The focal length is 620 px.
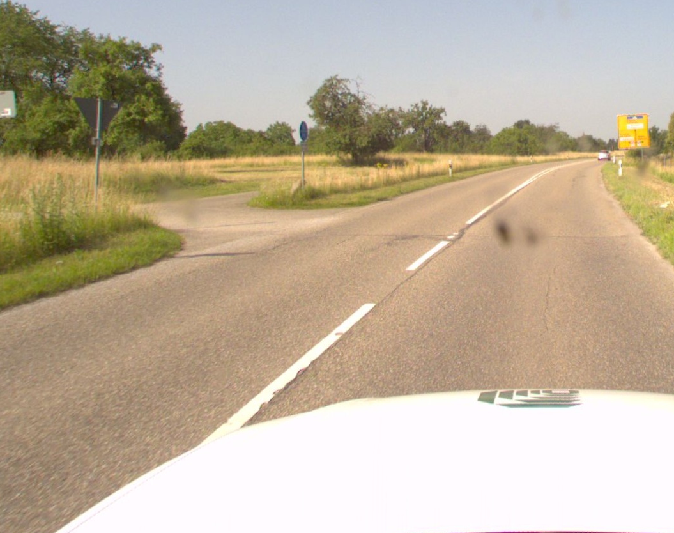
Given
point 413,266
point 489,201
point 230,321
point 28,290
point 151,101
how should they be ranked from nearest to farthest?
1. point 230,321
2. point 28,290
3. point 413,266
4. point 489,201
5. point 151,101

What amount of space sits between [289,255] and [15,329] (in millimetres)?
4097

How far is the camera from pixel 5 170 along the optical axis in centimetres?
2462

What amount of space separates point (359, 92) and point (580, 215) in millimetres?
37602

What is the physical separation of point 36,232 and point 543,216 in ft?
32.8

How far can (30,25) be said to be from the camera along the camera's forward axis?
61857 millimetres

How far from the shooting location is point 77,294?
8296 millimetres

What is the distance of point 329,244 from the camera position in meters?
11.4

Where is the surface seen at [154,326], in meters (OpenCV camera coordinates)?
(-1.53, 0.48, 6.53)

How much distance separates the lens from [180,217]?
17.7 m

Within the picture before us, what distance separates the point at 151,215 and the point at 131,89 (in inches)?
1128

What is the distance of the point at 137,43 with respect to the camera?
134 feet

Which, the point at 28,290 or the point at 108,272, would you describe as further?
the point at 108,272

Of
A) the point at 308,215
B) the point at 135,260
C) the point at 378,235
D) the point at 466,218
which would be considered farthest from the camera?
the point at 308,215

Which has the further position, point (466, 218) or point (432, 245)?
point (466, 218)

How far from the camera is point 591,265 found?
8204 mm

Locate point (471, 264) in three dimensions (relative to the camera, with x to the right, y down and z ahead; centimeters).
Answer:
(186, 2, 858)

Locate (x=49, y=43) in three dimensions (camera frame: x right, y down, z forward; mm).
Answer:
(-24836, -20220, 63241)

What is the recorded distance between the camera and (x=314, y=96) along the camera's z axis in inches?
2030

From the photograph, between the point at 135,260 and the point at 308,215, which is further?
the point at 308,215

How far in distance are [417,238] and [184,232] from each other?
4999 mm

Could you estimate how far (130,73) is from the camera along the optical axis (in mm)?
40598

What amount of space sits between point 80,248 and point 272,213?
22.5 ft
